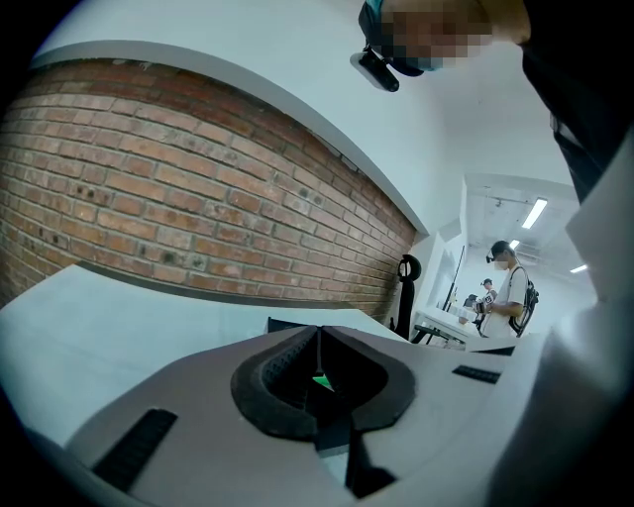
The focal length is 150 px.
Q1. Tell me the distance from the camera to the point at [384, 358].
A: 0.284 m
B: 0.132 m
C: 0.028 m
D: 0.061 m
A1. D

Q2. what is distance of the point at [396, 319] to the camera
A: 0.328 m
B: 0.600 m
C: 2.006 m
D: 1.097 m
A2. D

Q3. I'd like the distance from the camera to the point at [262, 341].
A: 0.027 m
B: 0.047 m
C: 0.083 m
A3. C

